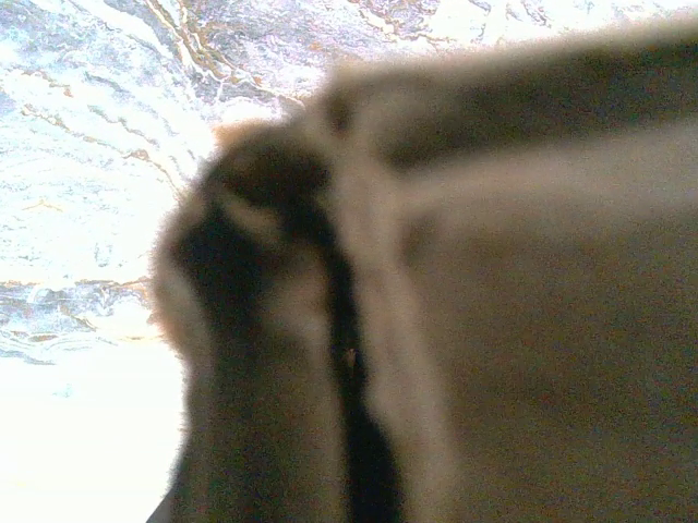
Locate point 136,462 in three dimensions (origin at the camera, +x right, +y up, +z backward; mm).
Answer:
(-159, -147, -310)

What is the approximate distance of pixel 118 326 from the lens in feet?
0.944

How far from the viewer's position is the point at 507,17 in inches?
14.14

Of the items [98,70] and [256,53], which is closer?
[98,70]

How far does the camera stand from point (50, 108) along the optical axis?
250mm

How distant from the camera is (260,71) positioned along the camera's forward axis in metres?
0.291

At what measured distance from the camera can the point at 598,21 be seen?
39.8 centimetres

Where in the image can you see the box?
(545, 327)

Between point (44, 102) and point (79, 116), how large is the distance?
1.8cm

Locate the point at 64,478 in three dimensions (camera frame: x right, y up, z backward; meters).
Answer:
(-0.201, -0.150, -0.293)

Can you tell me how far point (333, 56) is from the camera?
1.013ft

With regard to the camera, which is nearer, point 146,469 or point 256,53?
point 256,53

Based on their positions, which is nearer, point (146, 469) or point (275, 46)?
point (275, 46)

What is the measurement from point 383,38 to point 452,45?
62mm

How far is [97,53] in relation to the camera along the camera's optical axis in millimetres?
254

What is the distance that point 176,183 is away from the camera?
0.934ft

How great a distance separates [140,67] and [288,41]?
0.098m

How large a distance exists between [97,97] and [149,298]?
131 mm
